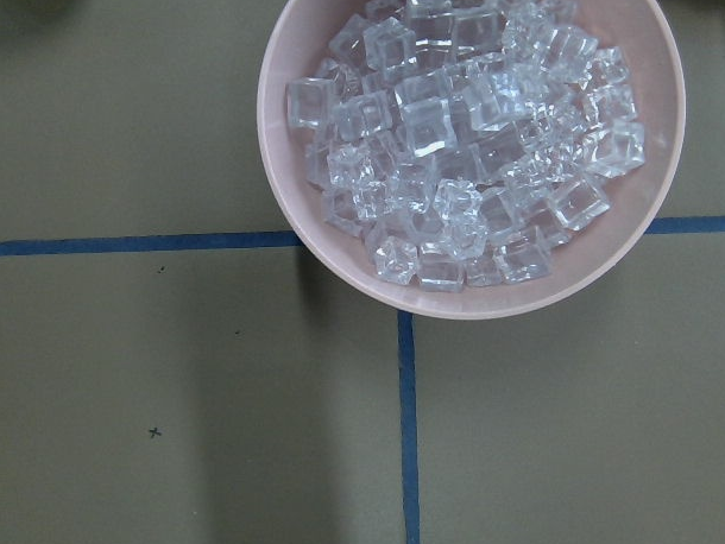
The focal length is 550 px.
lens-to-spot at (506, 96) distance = 28.7 cm
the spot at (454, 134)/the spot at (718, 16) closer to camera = The spot at (454, 134)
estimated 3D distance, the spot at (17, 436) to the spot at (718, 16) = 53.6 cm
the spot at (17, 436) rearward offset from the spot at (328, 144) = 6.3 cm
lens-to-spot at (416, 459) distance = 35.5 cm
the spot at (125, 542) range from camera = 36.2 cm
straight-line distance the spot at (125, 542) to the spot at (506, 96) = 36.4 cm
